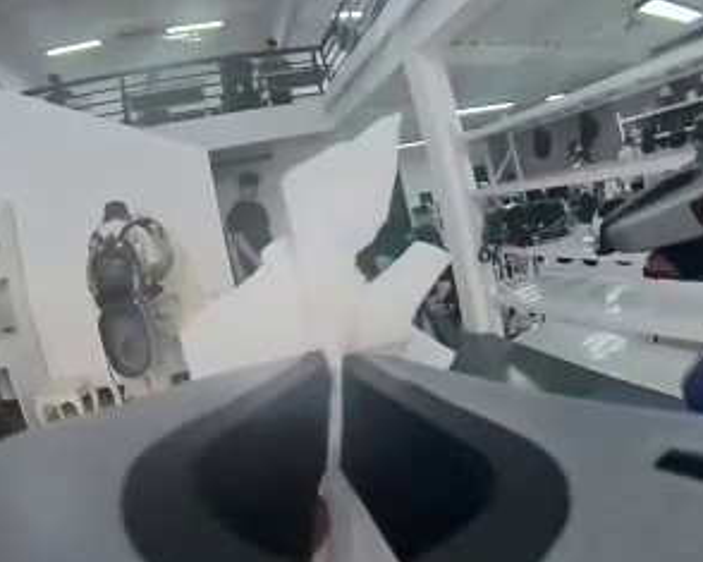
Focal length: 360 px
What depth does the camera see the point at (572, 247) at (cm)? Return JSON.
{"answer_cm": 201.4}
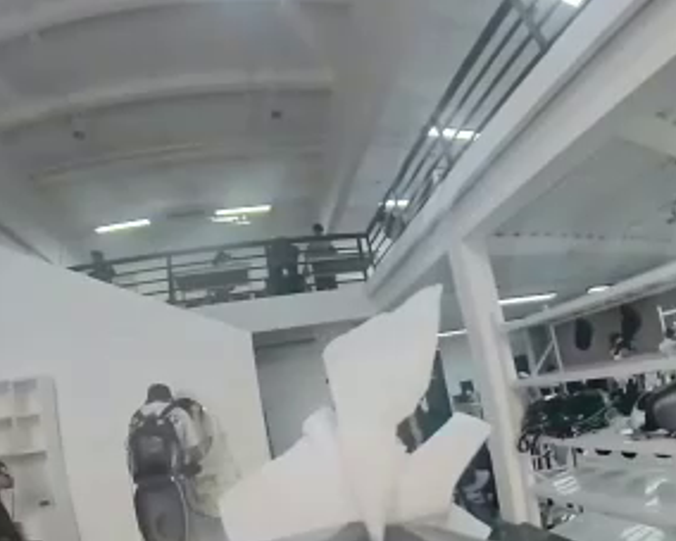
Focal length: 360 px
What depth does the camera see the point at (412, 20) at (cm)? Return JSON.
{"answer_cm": 403.5}
